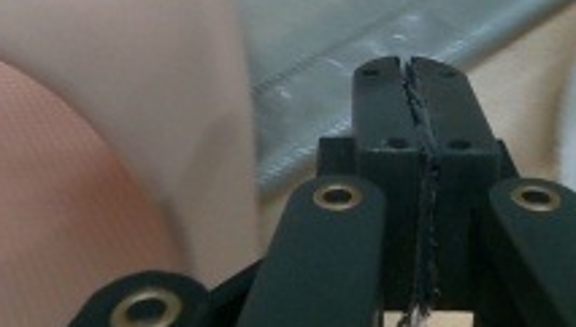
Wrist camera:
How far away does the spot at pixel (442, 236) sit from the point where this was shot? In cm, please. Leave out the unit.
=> 8.0
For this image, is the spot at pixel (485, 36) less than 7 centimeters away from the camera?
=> No.
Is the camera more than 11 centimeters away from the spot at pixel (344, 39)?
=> Yes.
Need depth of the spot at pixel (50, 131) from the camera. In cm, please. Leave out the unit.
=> 17.4
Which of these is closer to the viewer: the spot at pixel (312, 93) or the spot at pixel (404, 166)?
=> spot at pixel (404, 166)
